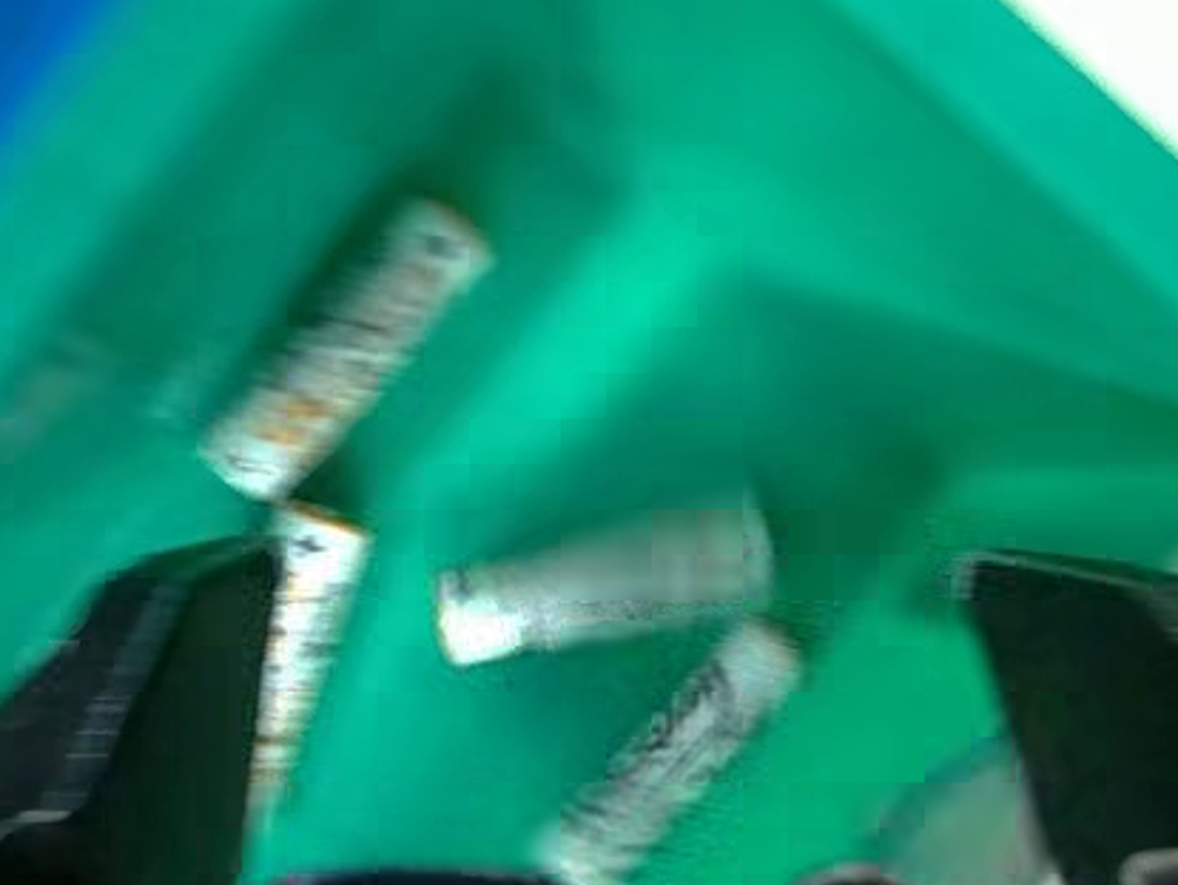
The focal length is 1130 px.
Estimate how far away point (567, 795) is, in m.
0.19
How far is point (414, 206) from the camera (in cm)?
16.6
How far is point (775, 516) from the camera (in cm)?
18.9
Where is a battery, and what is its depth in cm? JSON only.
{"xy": [379, 305], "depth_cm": 16.8}
